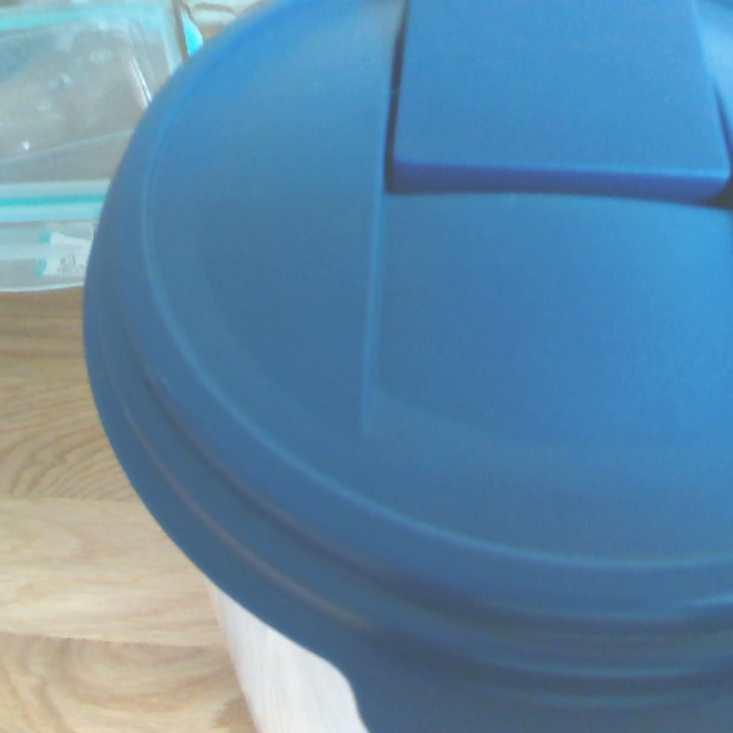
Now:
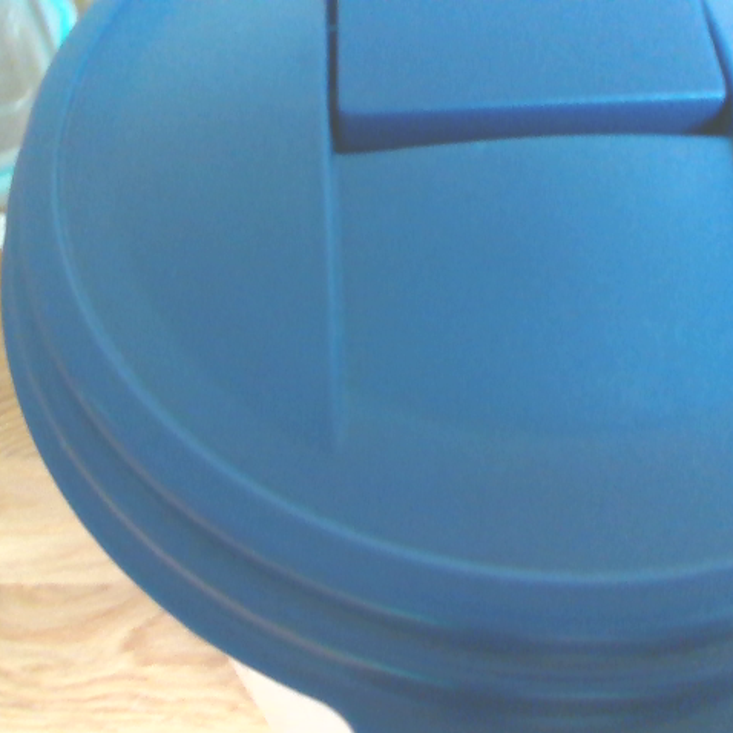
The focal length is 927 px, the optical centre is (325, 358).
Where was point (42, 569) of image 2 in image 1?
[131, 627]
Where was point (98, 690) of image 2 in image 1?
out of view
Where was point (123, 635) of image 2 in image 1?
[217, 708]
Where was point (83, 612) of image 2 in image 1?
[175, 679]
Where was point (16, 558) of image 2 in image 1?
[103, 612]
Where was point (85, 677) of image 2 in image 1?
out of view
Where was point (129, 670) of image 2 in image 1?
out of view
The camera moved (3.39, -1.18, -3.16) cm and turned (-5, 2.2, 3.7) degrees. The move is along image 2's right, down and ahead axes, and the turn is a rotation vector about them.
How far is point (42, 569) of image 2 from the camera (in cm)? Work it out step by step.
In image 1: (131, 627)
Lens distortion: small
With the camera's turn undone = (131, 627) rotated by (5, -2.2, -3.7) degrees = (113, 556)
Disparity in x = 113 - 42 = 71 px
Pixels from centre = 113 - 325 = -212 px
Depth = (focal length * move right - pixels from centre * move ahead) / disparity = (927 * 3.39 - (-212) * (-3.16)) / 71 = (3142.53 - 669.92) / 71 = 2472.61 / 71 = 34.8 cm
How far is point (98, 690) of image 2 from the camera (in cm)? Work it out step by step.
In image 1: out of view, so can't triangulate
Depth by eye ~ 32.5 cm
